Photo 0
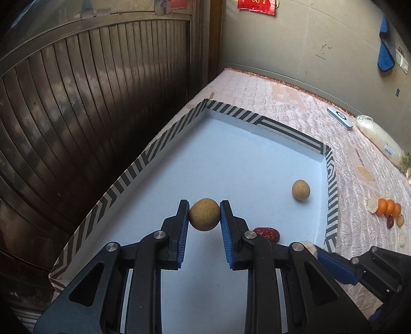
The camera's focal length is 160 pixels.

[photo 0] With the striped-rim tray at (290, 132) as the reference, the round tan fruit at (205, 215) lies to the left in the picture.
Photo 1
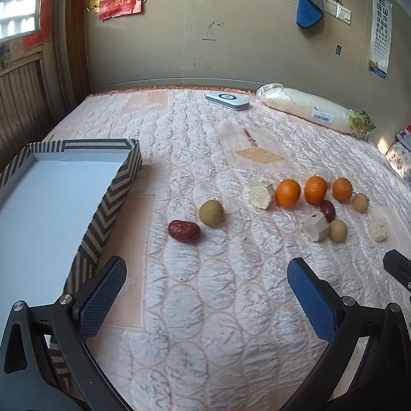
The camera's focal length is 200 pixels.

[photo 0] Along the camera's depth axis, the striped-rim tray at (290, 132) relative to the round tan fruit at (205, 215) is farther.
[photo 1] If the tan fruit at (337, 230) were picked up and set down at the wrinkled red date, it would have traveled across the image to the left.
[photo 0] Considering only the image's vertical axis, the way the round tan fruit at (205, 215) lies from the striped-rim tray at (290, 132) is down.
